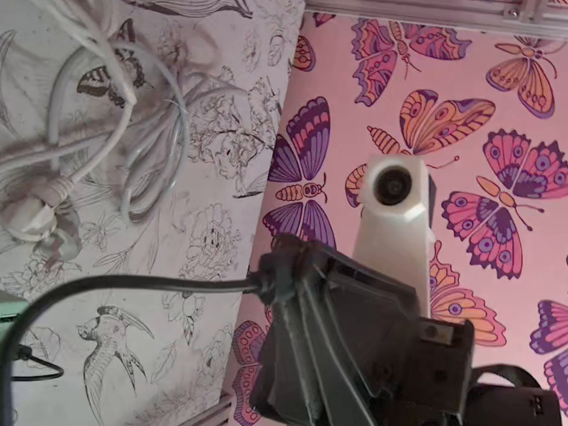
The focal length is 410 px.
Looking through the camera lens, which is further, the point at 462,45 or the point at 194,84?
the point at 462,45

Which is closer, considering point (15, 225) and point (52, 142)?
point (15, 225)

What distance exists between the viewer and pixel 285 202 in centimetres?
79.2

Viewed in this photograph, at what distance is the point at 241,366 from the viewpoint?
77.8 cm

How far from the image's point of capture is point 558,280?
1.939ft

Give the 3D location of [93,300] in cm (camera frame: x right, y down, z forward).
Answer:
(-19.0, 8.8, 45.6)

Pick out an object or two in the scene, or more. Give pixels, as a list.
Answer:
- black cable (113, 283)

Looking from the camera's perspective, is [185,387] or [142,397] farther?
[185,387]

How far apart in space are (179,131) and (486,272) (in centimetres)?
50.7

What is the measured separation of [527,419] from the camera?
0.648 feet

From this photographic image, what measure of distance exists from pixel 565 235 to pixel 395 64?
41.0cm

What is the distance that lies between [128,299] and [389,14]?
2.024 feet

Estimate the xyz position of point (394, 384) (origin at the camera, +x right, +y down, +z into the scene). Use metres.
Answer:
(0.048, 0.070, 0.165)

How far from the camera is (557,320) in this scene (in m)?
0.58

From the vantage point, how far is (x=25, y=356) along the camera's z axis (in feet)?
1.31

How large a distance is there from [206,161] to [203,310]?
213 millimetres

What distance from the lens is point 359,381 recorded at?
0.14 metres

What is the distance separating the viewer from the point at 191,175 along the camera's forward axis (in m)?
0.57
